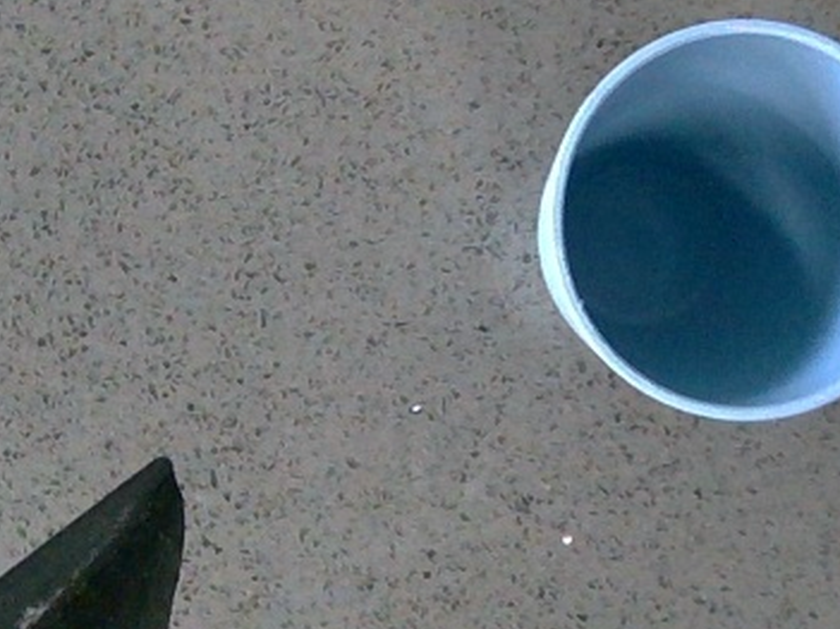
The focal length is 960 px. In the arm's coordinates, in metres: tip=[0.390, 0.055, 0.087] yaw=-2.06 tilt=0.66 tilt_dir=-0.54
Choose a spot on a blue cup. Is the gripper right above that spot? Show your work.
Blue cup: at (740, 221)
Where the gripper would land: (476, 450)
Gap right in the picture ~ 0.072 m
Gap up in the picture ~ 0.067 m
Picture right, in the arm's axes = (cos(yaw), sin(yaw)) = (cos(-2.06), sin(-2.06)) = (-0.470, -0.883)
Picture up, in the arm's axes = (-sin(yaw), cos(yaw)) = (0.883, -0.470)
Move = gap right * picture right + gap up * picture up = 0.072 * (-0.470, -0.883) + 0.067 * (0.883, -0.470) = (0.025, -0.095) m
New position = tip + move = (0.390, 0.055) + (0.025, -0.095) = (0.415, -0.040) m
Distance to move = sqrt(0.025**2 + (-0.095)**2) = 0.098 m
Lined up (within 0.02 m)? 0.098 >= 0.02, so no
